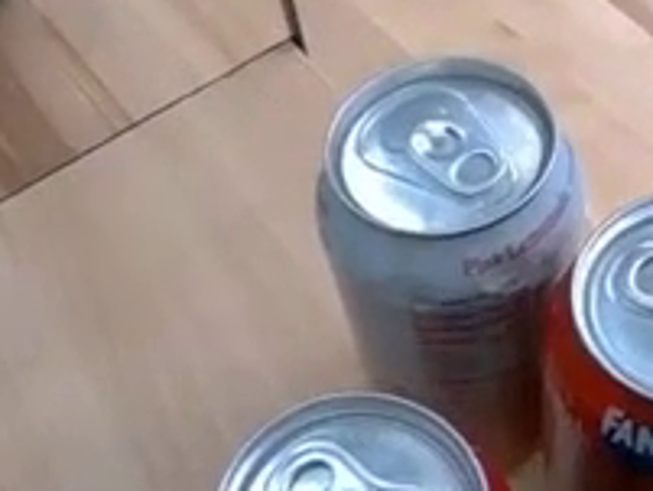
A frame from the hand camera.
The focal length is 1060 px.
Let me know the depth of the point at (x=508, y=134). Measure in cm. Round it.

I'd estimate 25 cm.

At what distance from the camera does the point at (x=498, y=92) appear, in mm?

Its depth is about 261 mm.

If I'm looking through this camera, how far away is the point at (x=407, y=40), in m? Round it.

Maybe 0.51 m.

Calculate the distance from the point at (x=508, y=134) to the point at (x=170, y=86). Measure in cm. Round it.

Somewhere around 30 cm.

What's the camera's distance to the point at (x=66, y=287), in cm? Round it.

I'd estimate 40 cm.

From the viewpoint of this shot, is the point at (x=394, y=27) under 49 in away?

Yes.

